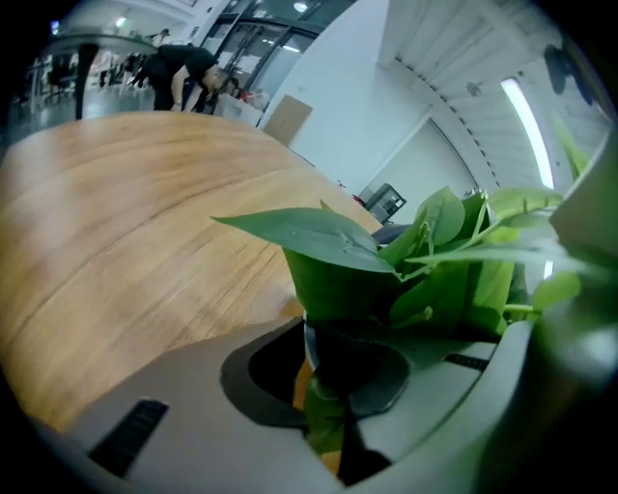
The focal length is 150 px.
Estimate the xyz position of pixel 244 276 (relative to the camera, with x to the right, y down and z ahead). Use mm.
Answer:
(-67, 31, 144)

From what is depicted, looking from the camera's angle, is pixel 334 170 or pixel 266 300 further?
pixel 334 170

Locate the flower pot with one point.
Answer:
[323, 343]

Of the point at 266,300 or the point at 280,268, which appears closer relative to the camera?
the point at 266,300

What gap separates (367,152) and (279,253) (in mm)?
2930

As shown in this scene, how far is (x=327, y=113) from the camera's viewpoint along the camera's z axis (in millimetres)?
2049

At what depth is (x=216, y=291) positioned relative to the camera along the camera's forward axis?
116 millimetres

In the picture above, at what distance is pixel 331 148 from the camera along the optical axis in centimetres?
238.0

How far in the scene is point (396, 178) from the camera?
98.73 inches

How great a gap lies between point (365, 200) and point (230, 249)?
3.131 metres

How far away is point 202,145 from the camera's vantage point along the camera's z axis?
25.9 centimetres

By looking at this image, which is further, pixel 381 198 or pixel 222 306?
pixel 381 198

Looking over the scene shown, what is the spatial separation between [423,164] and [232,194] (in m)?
3.457

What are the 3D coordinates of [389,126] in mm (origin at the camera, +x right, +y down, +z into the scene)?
(1413, -2110, 1947)

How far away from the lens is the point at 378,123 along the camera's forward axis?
6.435ft

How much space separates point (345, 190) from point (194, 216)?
288.9 centimetres

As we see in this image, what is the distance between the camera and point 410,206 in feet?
8.944

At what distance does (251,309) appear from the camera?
12.7 cm
